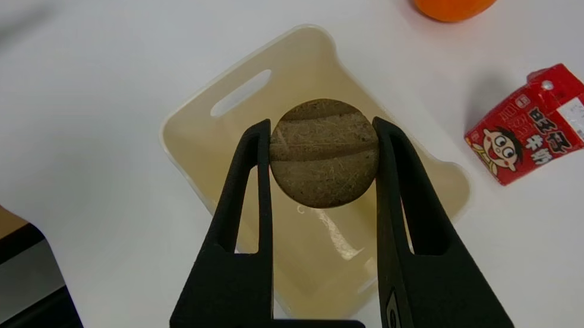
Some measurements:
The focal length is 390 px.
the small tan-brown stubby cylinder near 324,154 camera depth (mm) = 108
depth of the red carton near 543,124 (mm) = 229
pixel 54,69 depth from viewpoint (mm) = 320
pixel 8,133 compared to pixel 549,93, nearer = pixel 549,93
